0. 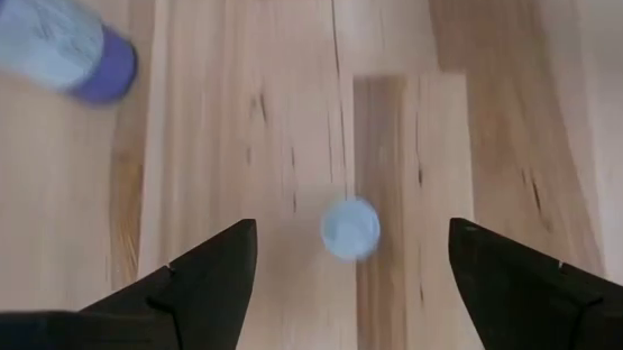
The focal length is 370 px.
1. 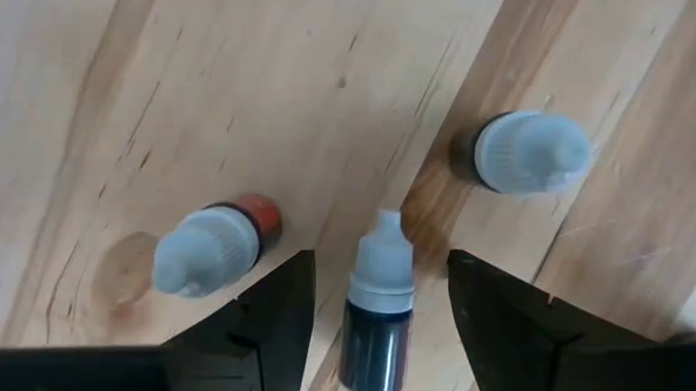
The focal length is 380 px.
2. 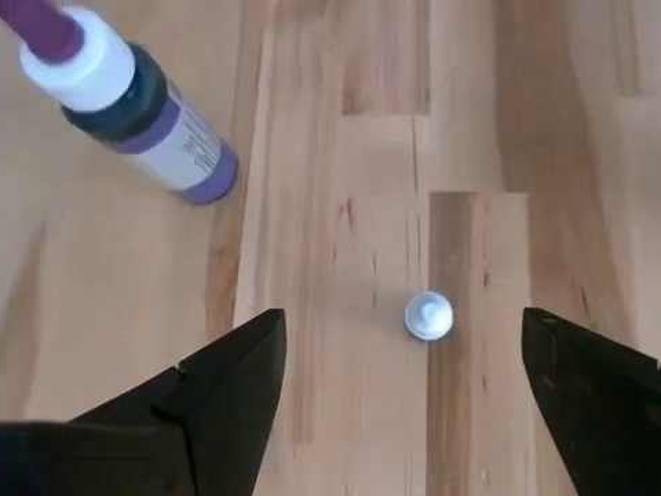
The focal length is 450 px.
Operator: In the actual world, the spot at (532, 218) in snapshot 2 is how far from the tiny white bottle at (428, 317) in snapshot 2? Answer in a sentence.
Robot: Measured point to point, the spot at (532, 218) in snapshot 2 and the tiny white bottle at (428, 317) in snapshot 2 are 7.9 centimetres apart.
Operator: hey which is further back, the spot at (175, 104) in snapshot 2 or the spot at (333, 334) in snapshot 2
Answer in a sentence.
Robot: Of the spot at (175, 104) in snapshot 2 and the spot at (333, 334) in snapshot 2, the more distant from the viewpoint is the spot at (333, 334) in snapshot 2.
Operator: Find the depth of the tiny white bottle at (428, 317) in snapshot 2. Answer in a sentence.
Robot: The tiny white bottle at (428, 317) in snapshot 2 lies at roughly 15.4 centimetres from the camera.
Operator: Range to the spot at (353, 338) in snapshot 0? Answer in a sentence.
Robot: The range from the camera to the spot at (353, 338) in snapshot 0 is 13.4 centimetres.
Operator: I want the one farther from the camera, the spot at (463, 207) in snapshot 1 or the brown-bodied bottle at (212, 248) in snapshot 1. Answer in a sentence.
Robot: Of the spot at (463, 207) in snapshot 1 and the brown-bodied bottle at (212, 248) in snapshot 1, the one sitting further away is the spot at (463, 207) in snapshot 1.
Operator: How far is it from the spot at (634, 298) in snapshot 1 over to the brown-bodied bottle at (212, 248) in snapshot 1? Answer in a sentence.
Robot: The real-world distance between the spot at (634, 298) in snapshot 1 and the brown-bodied bottle at (212, 248) in snapshot 1 is approximately 11.9 centimetres.
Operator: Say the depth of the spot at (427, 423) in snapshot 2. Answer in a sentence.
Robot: Relative to the camera, the spot at (427, 423) in snapshot 2 sits at a depth of 18.3 centimetres.
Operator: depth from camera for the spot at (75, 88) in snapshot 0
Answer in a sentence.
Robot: The spot at (75, 88) in snapshot 0 is at a depth of 14.0 centimetres.
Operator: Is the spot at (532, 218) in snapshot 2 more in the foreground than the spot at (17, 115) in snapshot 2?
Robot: yes
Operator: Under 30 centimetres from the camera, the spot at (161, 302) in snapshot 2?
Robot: yes
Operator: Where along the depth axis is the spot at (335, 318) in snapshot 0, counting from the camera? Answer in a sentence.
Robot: The distance from the camera to the spot at (335, 318) in snapshot 0 is 13.5 centimetres.
